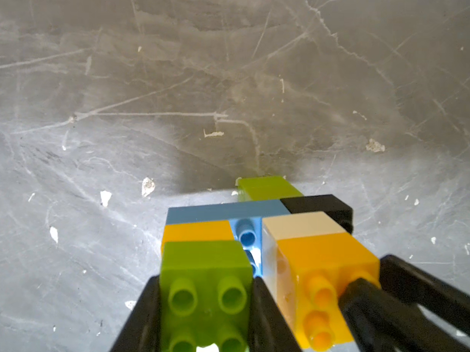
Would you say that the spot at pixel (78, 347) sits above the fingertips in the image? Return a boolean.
False.
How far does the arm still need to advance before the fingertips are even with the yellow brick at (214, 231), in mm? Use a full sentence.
The forward distance from the fingertips along the approach axis to the yellow brick at (214, 231) is 23 mm.
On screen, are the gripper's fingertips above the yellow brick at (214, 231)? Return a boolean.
False.
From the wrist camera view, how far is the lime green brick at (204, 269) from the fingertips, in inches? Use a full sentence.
The lime green brick at (204, 269) sits 0.7 in from the gripper's fingertips.
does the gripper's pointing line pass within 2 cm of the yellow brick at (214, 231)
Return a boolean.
True
